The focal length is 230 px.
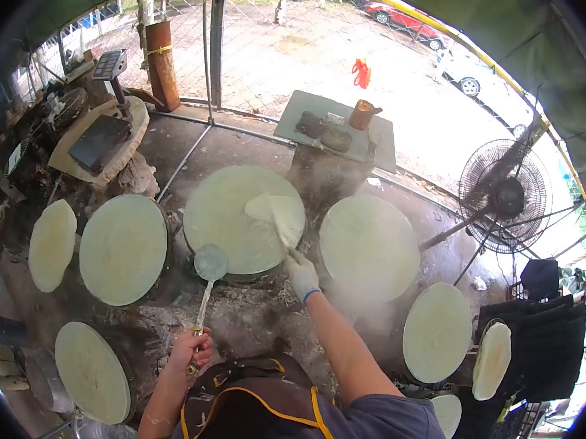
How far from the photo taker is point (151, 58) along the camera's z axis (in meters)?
1.636

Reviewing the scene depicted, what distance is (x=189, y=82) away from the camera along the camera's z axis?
2379 mm

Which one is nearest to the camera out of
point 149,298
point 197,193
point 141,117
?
point 149,298

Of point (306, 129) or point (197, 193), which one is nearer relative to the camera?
point (197, 193)

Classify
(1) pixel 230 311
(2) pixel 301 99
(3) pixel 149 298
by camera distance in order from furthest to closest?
(1) pixel 230 311
(2) pixel 301 99
(3) pixel 149 298

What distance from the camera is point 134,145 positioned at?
901 millimetres

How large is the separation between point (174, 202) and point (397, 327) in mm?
1636

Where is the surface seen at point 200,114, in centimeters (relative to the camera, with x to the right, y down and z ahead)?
(-99.8, -114.0, 208.8)

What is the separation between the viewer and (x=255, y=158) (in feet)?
5.955

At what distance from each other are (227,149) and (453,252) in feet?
7.803

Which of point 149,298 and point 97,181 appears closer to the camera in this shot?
point 149,298

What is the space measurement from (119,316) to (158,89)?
8.033 ft

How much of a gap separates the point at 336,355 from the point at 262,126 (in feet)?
6.839

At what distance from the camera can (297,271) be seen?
0.577m

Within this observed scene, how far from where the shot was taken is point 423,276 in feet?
5.271

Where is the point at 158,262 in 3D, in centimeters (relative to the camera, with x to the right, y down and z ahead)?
(-41.1, 12.9, 58.9)

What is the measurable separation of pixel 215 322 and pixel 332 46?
7.407ft

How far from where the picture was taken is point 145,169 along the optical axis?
122.0 cm

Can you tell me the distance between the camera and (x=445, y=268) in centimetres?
170.4

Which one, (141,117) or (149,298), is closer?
(149,298)

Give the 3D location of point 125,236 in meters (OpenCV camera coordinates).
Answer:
(-0.542, 0.052, 0.579)

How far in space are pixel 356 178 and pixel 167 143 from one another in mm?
1833

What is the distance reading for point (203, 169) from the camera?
1.794 m
